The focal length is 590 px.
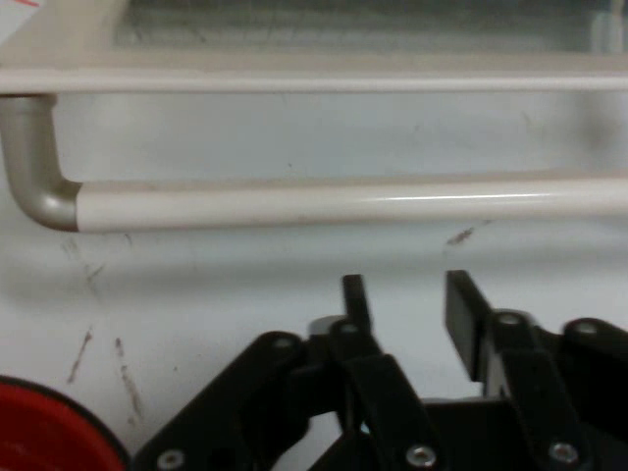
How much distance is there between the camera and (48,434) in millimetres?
225

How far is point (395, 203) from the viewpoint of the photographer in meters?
0.204

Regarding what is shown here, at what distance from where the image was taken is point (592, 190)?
0.685 feet

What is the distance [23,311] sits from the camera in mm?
300

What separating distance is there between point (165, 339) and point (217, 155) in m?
0.112

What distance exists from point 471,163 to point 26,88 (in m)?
0.261

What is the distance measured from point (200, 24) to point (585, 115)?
259 millimetres

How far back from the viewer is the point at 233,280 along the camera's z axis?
31.4 cm

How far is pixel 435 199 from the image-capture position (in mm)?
205

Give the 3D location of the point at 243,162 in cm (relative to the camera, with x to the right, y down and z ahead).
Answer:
(-4.2, -4.3, 34.9)

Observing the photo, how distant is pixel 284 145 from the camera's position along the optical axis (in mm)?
356

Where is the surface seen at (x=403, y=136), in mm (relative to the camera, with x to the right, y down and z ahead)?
(55, -61, 367)

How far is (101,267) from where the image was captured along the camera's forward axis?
1.022 feet

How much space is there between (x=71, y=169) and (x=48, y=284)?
0.070m

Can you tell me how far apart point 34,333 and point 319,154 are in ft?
0.595

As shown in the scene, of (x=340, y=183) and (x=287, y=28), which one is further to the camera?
(x=287, y=28)

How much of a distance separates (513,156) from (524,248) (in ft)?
0.212

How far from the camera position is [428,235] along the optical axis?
33.5 cm

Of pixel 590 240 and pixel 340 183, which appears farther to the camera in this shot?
pixel 590 240

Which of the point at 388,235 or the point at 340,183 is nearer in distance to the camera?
the point at 340,183

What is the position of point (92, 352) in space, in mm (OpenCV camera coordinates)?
(-109, 58, 295)
